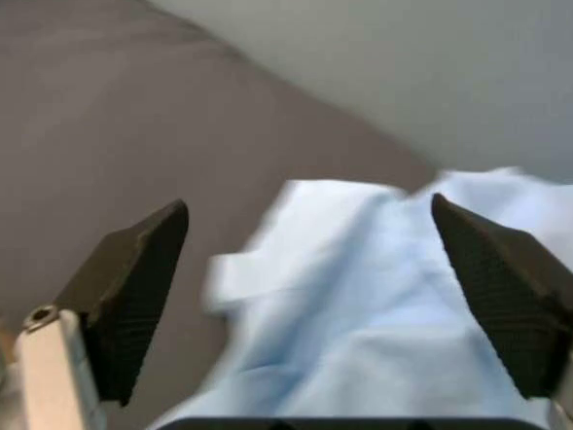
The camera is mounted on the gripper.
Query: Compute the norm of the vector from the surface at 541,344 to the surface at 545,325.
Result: 4 mm.
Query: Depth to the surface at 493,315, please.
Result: 91 mm.
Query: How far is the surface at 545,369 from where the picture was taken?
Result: 75 mm.
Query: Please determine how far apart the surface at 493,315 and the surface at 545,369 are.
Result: 18 mm.
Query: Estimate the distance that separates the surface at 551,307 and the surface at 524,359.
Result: 14 mm.
